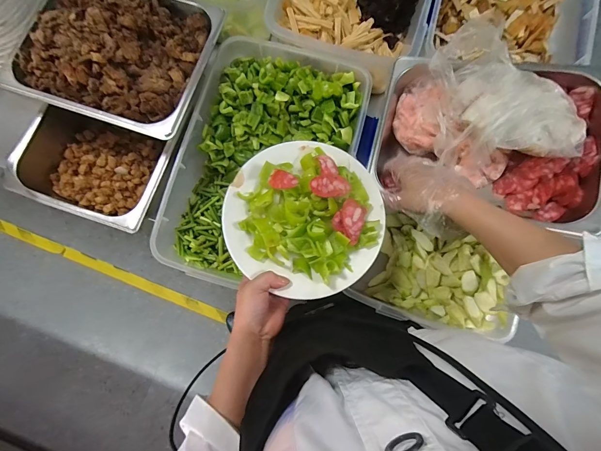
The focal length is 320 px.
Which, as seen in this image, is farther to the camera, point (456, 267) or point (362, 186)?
point (456, 267)

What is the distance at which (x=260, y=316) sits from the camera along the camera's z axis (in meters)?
0.40

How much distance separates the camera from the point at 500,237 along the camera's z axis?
1.262 feet

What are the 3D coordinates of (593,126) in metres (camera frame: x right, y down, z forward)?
(0.427, -0.144, 0.469)

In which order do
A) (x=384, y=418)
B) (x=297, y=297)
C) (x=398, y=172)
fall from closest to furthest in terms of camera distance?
(x=384, y=418) < (x=297, y=297) < (x=398, y=172)

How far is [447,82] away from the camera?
50.9 centimetres

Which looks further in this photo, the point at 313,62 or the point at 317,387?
the point at 313,62

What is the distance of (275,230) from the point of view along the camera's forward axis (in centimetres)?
41.5

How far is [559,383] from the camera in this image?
207 millimetres

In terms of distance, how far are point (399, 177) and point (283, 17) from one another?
38.5 cm

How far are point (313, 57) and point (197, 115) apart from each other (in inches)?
9.15

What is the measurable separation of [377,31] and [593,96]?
0.40 m

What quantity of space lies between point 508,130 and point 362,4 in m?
0.43

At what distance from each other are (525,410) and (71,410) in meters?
1.69

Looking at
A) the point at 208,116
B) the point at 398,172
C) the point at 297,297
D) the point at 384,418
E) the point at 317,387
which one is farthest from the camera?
the point at 208,116

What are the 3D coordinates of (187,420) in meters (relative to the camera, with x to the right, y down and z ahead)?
(-0.123, 0.214, 0.352)

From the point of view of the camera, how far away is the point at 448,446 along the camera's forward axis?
7.31 inches

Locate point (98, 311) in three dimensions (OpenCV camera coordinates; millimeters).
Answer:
(-881, 375, 1401)

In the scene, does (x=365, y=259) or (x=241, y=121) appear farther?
(x=241, y=121)

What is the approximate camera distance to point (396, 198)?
468mm

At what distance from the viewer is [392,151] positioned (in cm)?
56.9

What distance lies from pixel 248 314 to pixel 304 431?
0.19m

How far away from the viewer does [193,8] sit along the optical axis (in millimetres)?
556
